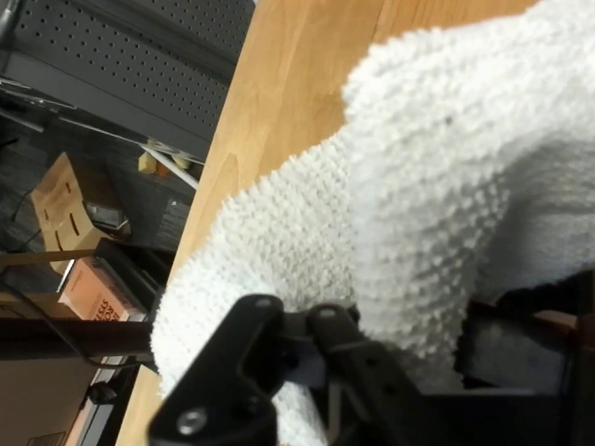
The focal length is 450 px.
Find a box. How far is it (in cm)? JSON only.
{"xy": [81, 217], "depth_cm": 188.1}
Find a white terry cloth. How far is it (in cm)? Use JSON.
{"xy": [462, 197], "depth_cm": 11.2}
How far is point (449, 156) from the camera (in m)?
0.112
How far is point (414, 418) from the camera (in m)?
0.078
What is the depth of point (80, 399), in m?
1.022
